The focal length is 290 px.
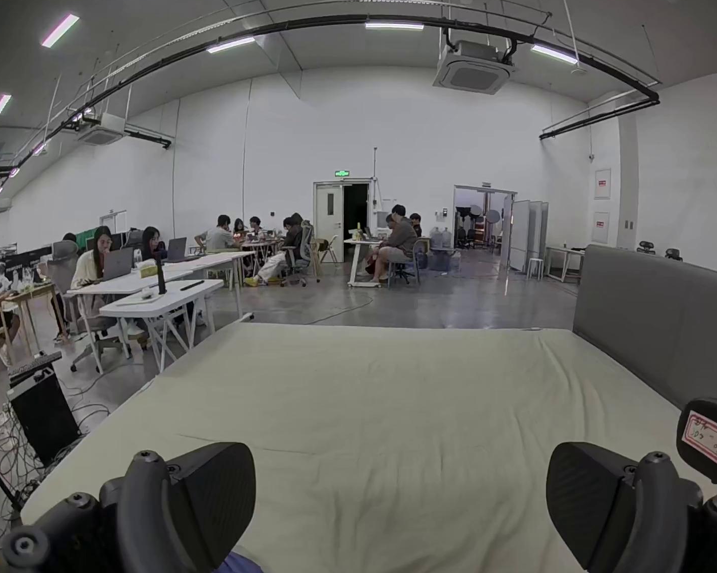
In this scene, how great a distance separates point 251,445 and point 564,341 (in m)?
1.41

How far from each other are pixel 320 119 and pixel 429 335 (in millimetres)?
6768

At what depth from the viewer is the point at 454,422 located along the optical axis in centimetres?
70.2

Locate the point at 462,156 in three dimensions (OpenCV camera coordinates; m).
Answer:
(2.421, -3.198, 6.217)

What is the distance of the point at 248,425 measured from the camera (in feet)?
2.34

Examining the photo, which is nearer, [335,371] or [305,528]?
[305,528]

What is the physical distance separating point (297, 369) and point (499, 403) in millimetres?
723

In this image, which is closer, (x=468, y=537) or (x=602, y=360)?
(x=468, y=537)

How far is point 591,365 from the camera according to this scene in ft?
2.96

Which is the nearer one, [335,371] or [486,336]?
[335,371]

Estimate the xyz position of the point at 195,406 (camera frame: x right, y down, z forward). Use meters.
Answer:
(-0.534, 0.367, 0.781)

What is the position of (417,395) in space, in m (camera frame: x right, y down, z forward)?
(0.181, 0.347, 0.850)

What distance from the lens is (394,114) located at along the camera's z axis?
6184 millimetres

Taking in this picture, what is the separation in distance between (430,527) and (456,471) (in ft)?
0.54

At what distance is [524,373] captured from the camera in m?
0.92

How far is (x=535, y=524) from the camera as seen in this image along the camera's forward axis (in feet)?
1.12

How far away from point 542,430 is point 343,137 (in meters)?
7.11

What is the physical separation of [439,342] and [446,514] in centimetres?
87.5

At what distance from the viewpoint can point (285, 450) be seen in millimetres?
621

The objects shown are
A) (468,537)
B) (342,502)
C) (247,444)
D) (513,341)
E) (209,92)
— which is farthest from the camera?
(209,92)

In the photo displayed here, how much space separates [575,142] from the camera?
5.58 metres

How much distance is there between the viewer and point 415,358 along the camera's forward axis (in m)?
1.10

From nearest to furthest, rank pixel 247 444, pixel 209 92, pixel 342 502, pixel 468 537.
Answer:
pixel 468 537
pixel 342 502
pixel 247 444
pixel 209 92
